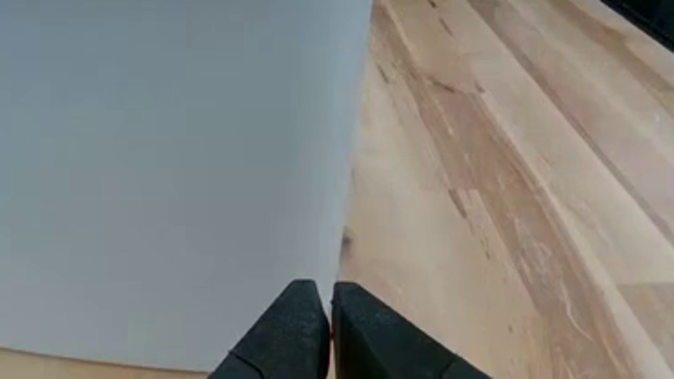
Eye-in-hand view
Operator: What depth does the camera see the spot at <177, 97> at? Answer in a sentence.
Robot: That's 15.3 centimeters.
Operator: If I'm looking through this camera, how far away is the spot at <439, 235>? Tell me briefly.
Robot: 32.5 centimeters from the camera.
Operator: What's the depth of the spot at <663, 327> in this frame? Tell me briefly.
Robot: Roughly 28.1 centimeters.
Operator: Camera distance of the bin wall located at <93, 115>? Tell me briefly.
Robot: Somewhere near 15.8 centimeters.
